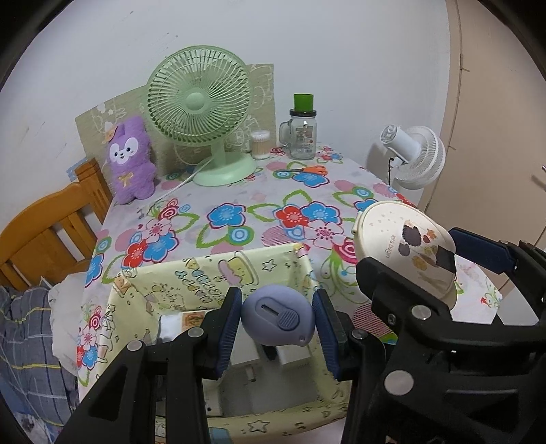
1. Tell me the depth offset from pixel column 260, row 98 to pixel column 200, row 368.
-45.9 centimeters
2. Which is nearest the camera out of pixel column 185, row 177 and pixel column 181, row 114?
pixel column 181, row 114
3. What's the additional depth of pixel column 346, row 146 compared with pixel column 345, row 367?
68.6 centimeters
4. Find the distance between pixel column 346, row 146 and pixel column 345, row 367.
84.5 centimeters
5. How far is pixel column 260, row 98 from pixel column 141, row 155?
37.4 centimeters
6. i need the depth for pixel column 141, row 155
41.4 centimeters
